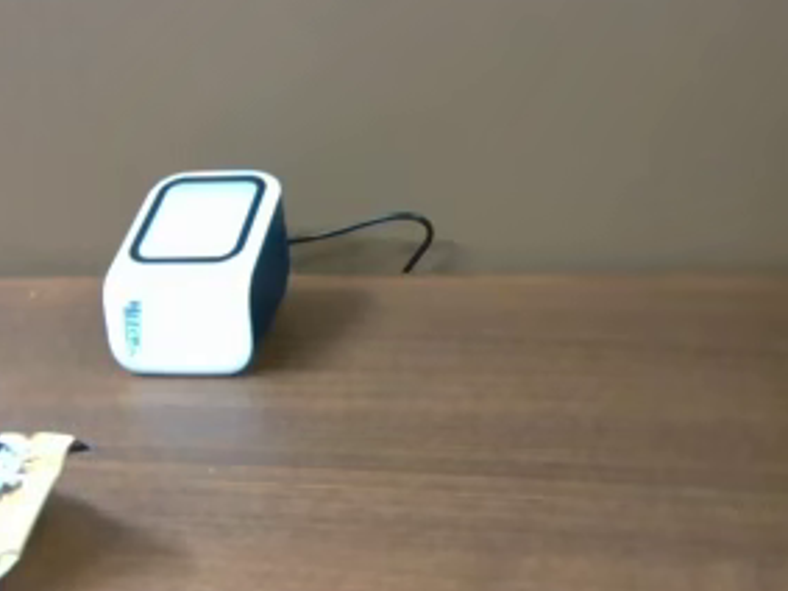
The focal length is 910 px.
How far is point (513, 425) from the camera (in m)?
0.459
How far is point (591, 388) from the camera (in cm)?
48.8
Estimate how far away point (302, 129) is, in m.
0.623
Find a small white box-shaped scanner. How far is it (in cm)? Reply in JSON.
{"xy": [196, 274], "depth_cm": 51.3}
